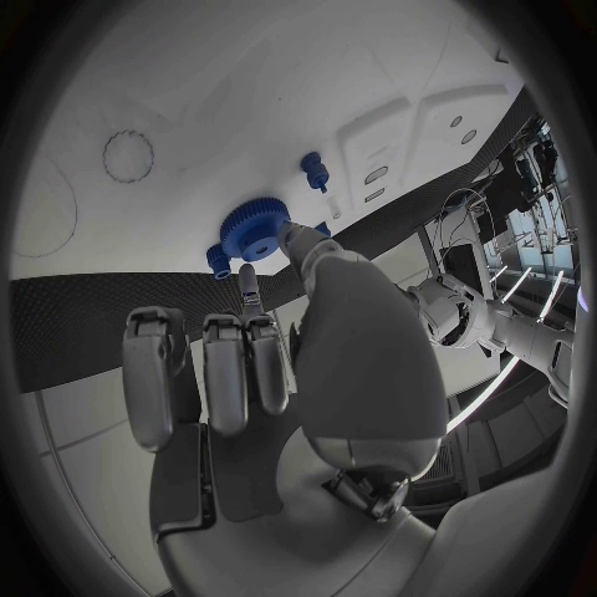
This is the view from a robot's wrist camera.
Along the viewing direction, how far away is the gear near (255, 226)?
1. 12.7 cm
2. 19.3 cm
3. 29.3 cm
1
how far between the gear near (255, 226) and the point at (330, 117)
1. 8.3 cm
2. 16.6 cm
1
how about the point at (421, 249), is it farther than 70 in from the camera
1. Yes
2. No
2
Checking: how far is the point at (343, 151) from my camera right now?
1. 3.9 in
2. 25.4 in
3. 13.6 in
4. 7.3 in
1
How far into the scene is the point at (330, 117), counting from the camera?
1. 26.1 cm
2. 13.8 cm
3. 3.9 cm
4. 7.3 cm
4
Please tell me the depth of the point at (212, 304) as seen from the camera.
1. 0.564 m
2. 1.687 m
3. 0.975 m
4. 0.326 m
4
